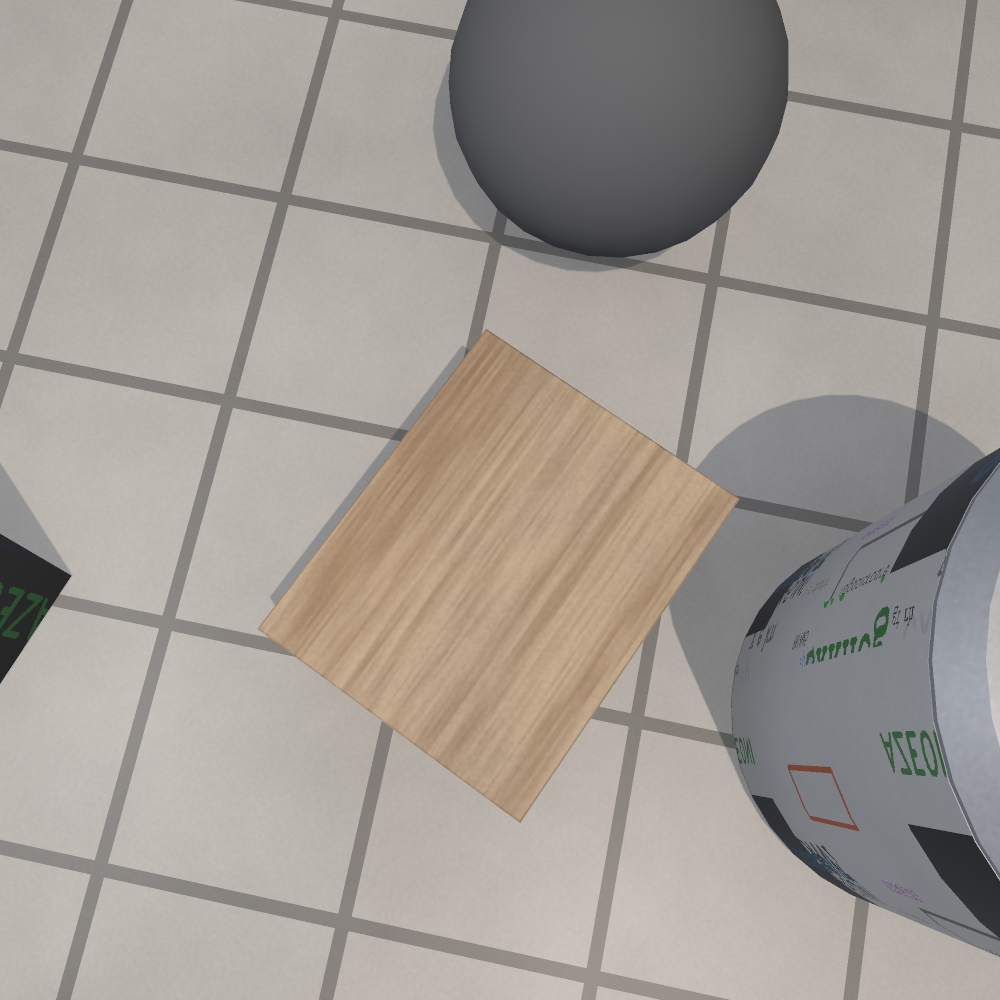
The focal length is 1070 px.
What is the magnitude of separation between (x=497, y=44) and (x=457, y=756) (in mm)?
124

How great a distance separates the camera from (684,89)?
0.183 meters

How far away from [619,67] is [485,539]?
0.083m

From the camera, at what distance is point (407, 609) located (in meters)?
0.182

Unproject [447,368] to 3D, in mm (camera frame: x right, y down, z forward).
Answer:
(-12, -29, 235)

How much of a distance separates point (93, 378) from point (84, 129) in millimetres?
61

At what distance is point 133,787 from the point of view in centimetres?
21.4

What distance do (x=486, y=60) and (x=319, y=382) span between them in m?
0.077

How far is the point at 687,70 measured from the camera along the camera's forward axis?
0.182m

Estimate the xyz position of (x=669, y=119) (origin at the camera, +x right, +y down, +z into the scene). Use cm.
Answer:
(2.9, -6.6, 18.4)

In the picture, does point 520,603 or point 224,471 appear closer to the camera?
point 520,603

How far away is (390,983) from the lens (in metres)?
0.206

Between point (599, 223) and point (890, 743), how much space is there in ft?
0.368

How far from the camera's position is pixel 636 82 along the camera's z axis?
0.595 feet

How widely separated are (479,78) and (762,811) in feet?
0.487

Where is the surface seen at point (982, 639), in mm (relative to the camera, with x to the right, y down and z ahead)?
(51, 15, 112)

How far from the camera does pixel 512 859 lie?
0.211 meters

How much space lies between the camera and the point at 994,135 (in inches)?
9.75

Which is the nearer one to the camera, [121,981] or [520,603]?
[520,603]

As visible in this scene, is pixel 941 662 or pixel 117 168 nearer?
pixel 941 662

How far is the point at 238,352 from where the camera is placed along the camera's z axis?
0.235 metres

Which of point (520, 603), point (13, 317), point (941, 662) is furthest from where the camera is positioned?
point (13, 317)

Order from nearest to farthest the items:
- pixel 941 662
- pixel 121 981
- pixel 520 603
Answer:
pixel 941 662 → pixel 520 603 → pixel 121 981
